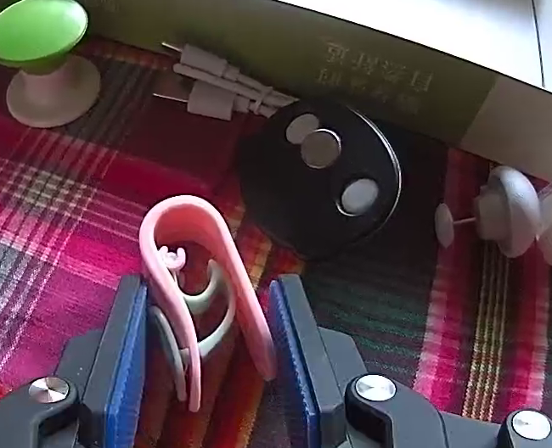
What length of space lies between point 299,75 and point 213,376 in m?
0.094

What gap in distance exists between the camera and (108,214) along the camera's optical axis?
0.462 feet

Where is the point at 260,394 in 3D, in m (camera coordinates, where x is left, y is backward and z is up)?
(0.003, -0.121, -0.041)

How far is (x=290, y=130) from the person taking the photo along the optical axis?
14.2 centimetres

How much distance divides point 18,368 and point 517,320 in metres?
0.134

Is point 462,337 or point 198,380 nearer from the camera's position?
point 198,380

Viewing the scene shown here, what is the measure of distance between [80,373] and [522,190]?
4.53 inches

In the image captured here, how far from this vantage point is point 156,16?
0.156 m

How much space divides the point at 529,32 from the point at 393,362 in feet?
0.534

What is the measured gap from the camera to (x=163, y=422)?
4.51 inches

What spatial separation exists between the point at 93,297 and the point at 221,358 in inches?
1.43

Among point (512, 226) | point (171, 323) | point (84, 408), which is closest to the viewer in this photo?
point (84, 408)

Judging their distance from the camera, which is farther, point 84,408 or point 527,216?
point 527,216

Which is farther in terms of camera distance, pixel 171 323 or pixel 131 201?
pixel 131 201

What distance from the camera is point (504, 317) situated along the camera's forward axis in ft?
0.451

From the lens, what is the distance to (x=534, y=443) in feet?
0.212

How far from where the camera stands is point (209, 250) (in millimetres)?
124

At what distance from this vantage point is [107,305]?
0.127 meters

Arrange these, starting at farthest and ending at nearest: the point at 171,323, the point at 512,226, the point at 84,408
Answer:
the point at 512,226 → the point at 171,323 → the point at 84,408

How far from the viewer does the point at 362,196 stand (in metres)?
0.131

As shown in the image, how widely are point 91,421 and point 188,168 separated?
0.093m

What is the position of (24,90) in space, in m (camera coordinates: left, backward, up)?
(0.083, -0.155, 0.043)

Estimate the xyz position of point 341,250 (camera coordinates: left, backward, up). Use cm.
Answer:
(-1.7, -13.1, -0.7)
